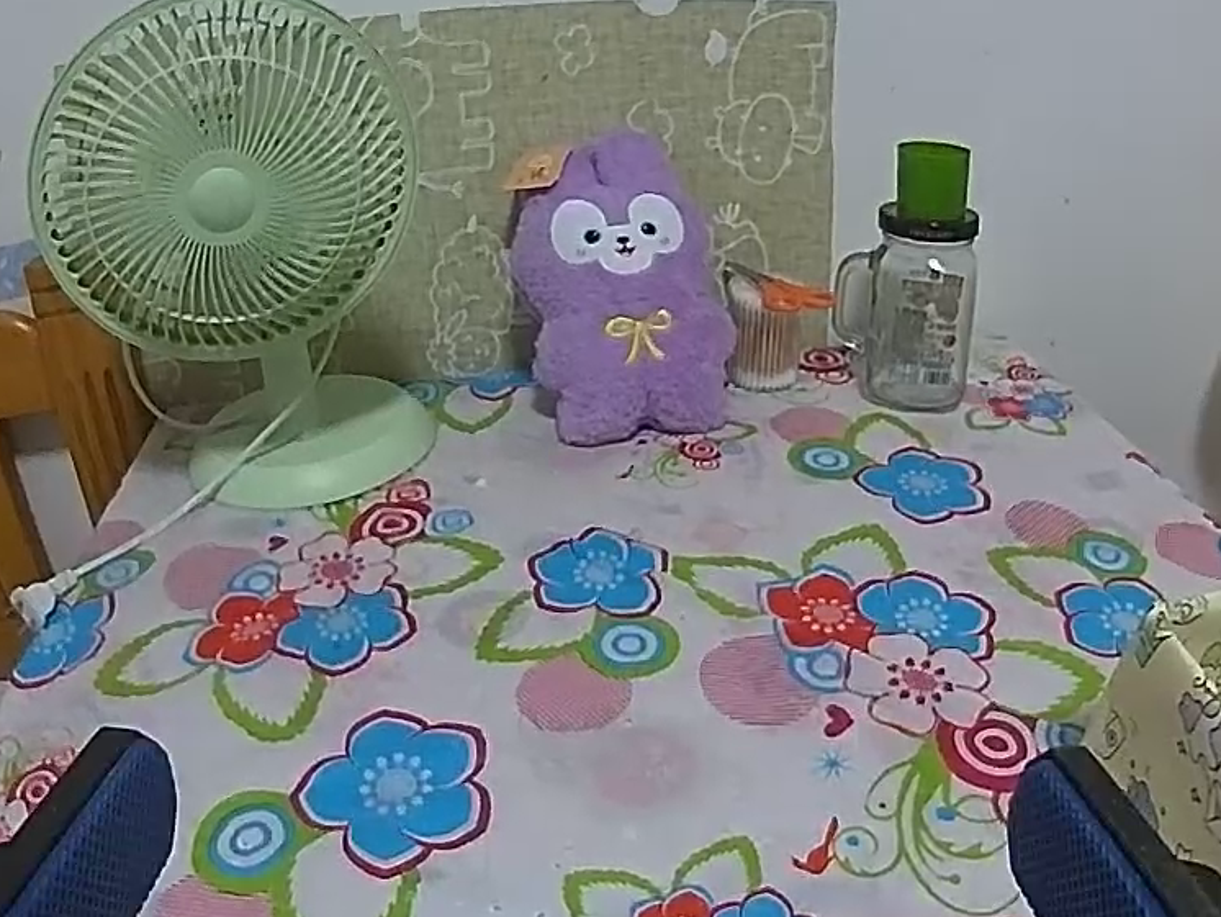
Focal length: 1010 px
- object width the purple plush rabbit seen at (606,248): 12.4 cm
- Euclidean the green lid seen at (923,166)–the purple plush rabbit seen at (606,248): 22.7 cm
